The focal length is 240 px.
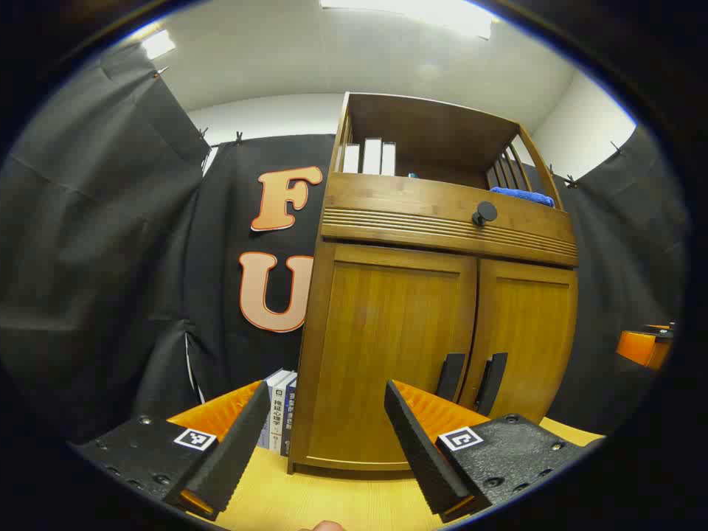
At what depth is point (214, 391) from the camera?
0.709 metres

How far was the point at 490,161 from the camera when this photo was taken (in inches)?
29.17

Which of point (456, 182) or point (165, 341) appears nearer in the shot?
point (165, 341)

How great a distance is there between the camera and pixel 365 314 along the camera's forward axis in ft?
1.184

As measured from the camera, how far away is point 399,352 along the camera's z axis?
1.147ft

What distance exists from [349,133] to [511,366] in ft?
2.579

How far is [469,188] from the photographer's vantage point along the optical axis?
1.315 feet

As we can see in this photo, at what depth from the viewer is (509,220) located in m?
0.377

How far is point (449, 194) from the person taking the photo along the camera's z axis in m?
0.398

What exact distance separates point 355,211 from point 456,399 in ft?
1.385

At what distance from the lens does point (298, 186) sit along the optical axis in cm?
84.2

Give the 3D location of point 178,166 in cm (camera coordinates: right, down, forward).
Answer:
(-68.4, -46.1, 66.9)

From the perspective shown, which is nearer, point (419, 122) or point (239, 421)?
point (239, 421)

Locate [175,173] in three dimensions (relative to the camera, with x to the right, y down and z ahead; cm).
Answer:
(-68.5, -42.1, 66.6)

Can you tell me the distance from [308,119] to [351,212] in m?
1.315

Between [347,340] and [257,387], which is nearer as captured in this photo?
[257,387]

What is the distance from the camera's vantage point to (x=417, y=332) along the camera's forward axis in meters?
0.355

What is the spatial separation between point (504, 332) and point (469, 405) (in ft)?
0.538

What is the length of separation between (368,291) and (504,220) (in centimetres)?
30.1

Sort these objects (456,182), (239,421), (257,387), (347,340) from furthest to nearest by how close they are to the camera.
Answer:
(456,182), (347,340), (257,387), (239,421)

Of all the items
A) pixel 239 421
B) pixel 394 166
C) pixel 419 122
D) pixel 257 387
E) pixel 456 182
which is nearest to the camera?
pixel 239 421

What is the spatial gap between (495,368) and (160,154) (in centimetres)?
117.8

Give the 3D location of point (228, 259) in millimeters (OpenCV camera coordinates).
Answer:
(-465, -28, 794)
